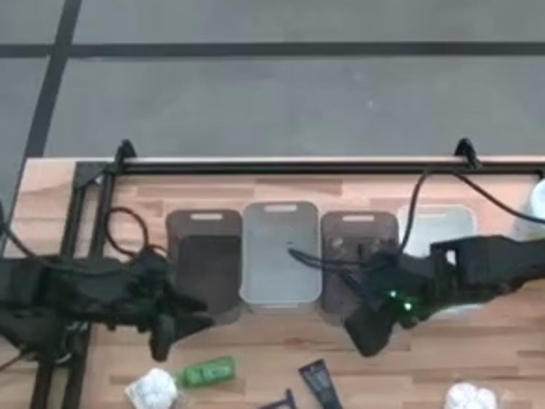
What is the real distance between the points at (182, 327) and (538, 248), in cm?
48.2
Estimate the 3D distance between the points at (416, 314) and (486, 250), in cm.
14.6
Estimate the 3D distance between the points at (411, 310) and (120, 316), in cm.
39.3
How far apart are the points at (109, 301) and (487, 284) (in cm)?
48.6
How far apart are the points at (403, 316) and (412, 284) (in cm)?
10.4
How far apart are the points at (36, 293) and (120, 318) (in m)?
0.11
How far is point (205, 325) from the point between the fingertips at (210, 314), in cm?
3.2
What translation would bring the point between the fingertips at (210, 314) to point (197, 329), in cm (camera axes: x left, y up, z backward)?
1.3, -1.8, 3.4
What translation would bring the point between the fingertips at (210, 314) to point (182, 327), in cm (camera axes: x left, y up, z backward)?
3.1, -1.3, 4.7
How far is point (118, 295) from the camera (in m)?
0.80
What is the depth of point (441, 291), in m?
0.73
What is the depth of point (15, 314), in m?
0.75
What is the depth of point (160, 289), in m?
0.88
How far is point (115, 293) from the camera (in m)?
0.80
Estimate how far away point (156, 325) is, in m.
0.77
